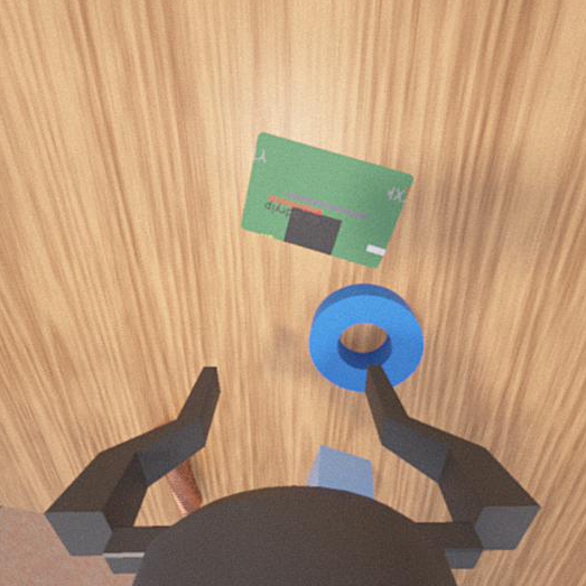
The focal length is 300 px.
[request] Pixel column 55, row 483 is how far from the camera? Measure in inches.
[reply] 12.3
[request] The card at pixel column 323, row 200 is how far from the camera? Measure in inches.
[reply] 6.5
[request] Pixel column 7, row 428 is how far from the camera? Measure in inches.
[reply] 11.4
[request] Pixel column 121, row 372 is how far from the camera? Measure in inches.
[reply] 9.4
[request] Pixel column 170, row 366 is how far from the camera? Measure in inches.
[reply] 9.0
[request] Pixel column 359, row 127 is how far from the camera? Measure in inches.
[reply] 5.9
